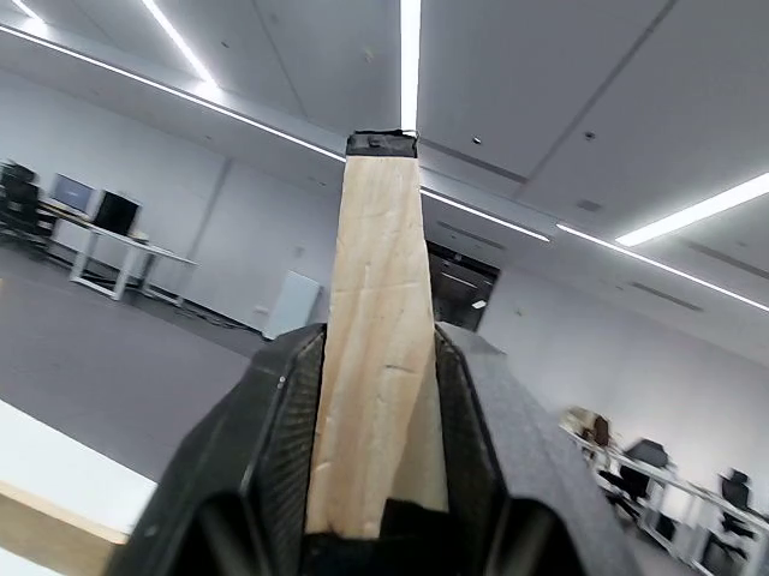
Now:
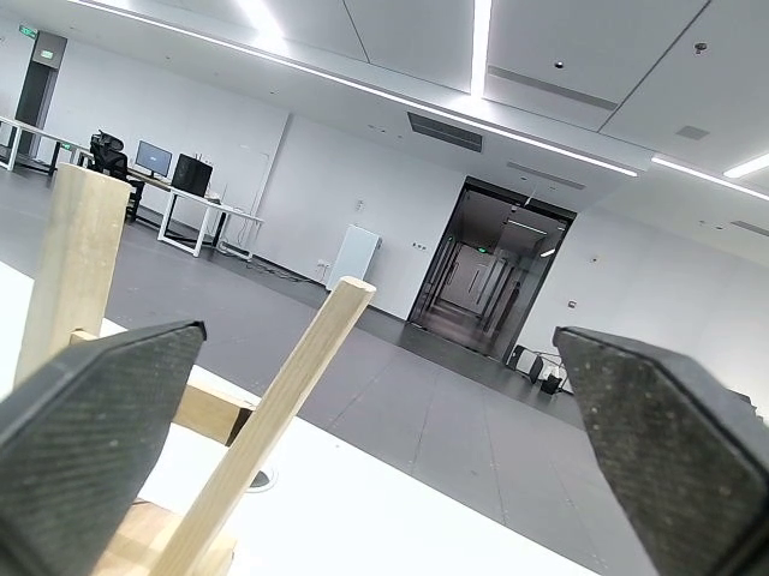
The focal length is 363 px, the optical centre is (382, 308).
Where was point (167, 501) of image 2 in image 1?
out of view
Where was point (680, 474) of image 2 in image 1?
on the gripper
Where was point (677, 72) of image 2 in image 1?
[575, 156]
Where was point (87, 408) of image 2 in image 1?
on the gripper
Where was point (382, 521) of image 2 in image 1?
out of view
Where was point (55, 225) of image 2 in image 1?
out of view
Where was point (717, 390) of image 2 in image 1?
on the gripper
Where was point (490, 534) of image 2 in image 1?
out of view
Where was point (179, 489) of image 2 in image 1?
out of view
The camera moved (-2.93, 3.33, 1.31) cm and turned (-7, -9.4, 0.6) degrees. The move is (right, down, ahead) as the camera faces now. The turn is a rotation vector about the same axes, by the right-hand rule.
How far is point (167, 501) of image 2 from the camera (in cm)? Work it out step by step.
Same point in image 1: out of view, so can't triangulate
Depth by eye ≈ 29.4 cm
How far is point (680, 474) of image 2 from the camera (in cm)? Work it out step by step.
Same point in image 1: it moves with the camera, so can't triangulate
Depth by eye ≈ 5.5 cm
